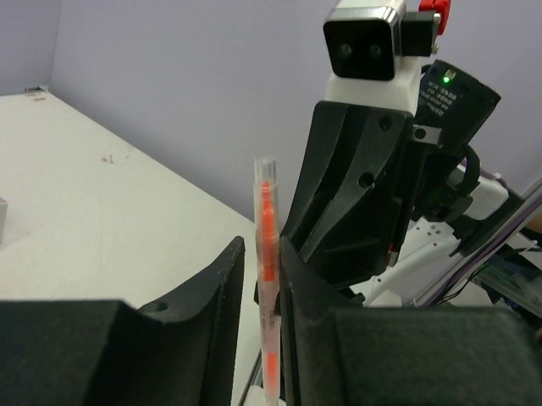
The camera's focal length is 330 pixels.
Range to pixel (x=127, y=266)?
0.50 metres
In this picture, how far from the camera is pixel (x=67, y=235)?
0.49 metres
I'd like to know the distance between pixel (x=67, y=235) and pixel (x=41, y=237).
0.03 metres
